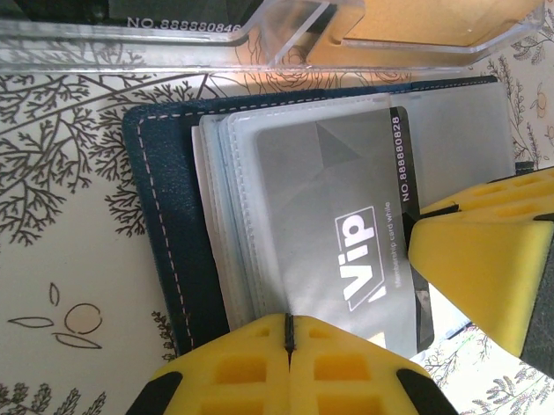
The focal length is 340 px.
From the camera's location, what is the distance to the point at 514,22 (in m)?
0.12

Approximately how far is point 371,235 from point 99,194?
7.6cm

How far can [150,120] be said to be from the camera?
7.9cm

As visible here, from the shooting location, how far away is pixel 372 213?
106 millimetres

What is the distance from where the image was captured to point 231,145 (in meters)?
0.08

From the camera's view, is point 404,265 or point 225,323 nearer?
point 225,323

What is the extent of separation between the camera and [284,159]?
0.296 feet

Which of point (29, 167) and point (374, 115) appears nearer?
point (29, 167)

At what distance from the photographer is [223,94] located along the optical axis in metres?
0.09

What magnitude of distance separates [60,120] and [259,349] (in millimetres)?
66

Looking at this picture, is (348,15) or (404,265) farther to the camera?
(404,265)

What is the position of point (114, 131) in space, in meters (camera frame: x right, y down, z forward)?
(-0.038, -0.018, 0.081)

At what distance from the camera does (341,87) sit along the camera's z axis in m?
0.11

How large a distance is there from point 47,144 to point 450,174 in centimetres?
12.7

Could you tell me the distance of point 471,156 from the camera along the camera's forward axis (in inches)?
5.28

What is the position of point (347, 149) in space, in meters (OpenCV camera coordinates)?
(0.021, -0.017, 0.101)

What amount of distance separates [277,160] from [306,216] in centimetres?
1.8
